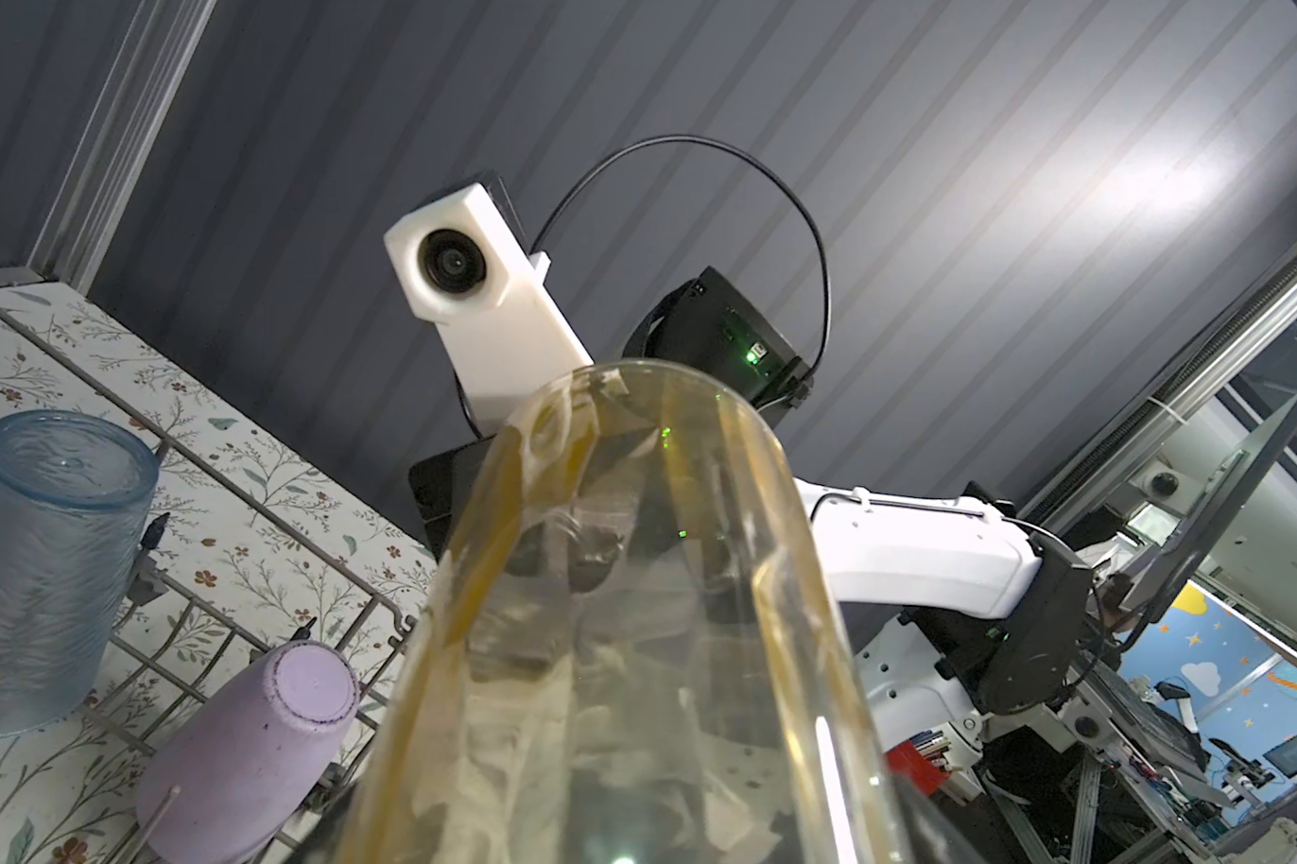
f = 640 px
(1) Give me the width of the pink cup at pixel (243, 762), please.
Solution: 6.9 centimeters.
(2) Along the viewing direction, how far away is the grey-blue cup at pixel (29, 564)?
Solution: 28.2 centimeters.
